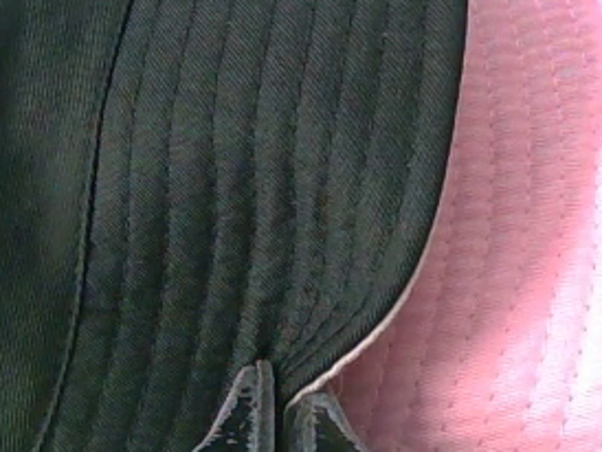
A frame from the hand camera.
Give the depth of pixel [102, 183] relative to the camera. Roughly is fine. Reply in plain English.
Measured from the camera, pixel [102, 183] is 153 mm away.
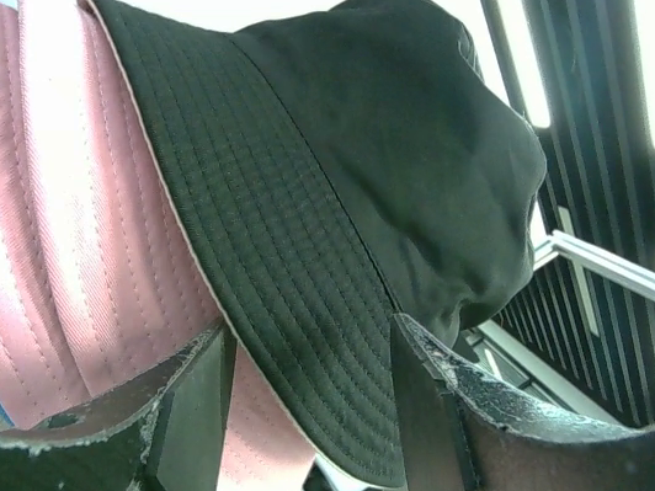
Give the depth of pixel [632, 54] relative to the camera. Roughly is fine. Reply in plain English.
Measured from the camera, pixel [632, 54] is 1984 mm away.
